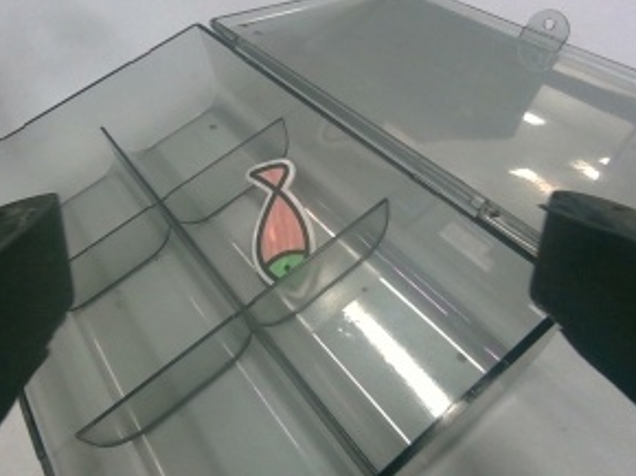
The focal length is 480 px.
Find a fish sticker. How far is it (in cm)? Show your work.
Location: (286, 240)
Edge pixels: (255, 226), (303, 212)
Size in the image = √((303 − 255)² + (226 − 212)²) = 50 px
True size ≈ 1.9 cm
Distance from the camera = focal length × true size ÷ size in the image = 480 × 1.9 ÷ 50 = 18.2 cm
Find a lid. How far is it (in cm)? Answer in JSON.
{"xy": [514, 119], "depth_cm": 20.0}
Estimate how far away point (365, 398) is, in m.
0.15
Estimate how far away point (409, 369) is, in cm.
14.9
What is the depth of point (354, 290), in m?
0.17
